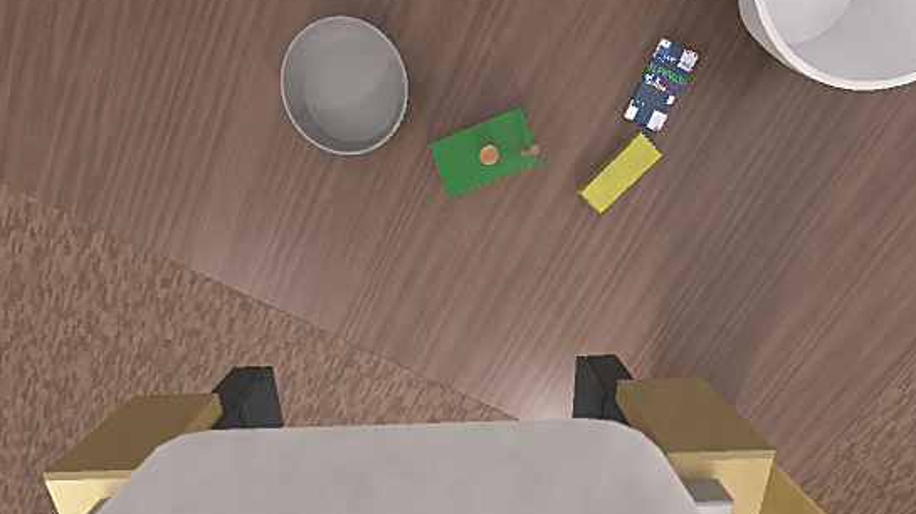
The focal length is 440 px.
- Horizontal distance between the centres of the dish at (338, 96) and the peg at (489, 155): 4.8 inches
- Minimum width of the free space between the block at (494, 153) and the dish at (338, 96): 1.1 inches
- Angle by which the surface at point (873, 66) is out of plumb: 25 deg
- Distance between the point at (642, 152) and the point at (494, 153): 4.9 inches
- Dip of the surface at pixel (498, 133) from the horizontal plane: 0 deg
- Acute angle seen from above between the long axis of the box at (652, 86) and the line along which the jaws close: 66 deg
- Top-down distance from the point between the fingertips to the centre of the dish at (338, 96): 5.7 inches
